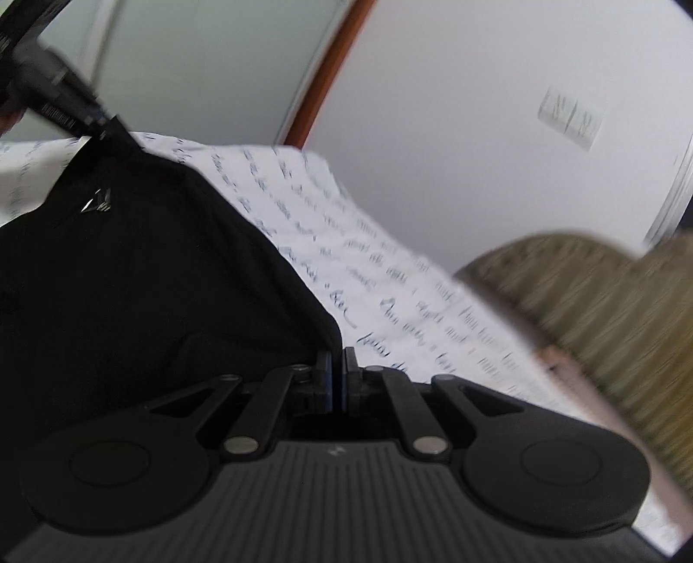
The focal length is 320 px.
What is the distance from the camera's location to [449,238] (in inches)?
34.44

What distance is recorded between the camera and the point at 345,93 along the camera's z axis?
998 millimetres

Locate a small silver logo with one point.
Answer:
(98, 203)

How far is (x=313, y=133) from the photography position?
1101 millimetres

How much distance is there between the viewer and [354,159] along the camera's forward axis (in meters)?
1.020

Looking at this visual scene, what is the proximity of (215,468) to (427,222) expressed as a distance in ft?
3.030

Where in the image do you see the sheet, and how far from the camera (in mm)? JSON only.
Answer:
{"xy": [390, 282], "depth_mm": 440}

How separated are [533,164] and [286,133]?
91.1cm

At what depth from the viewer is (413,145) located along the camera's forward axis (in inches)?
35.07

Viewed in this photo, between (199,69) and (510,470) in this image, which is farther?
(199,69)

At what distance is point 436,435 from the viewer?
62 millimetres

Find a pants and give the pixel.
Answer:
(151, 282)

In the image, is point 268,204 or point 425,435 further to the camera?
point 268,204

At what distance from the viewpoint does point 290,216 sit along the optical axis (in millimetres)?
486

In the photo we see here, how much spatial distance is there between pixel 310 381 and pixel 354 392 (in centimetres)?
1.5

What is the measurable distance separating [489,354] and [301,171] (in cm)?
48.9

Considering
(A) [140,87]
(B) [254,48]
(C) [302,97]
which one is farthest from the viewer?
(C) [302,97]

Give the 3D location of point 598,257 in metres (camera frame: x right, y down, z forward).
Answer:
(0.601, -0.075, 0.598)

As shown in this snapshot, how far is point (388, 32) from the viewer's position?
86.1cm

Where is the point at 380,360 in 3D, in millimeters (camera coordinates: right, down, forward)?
(33, 73, 325)
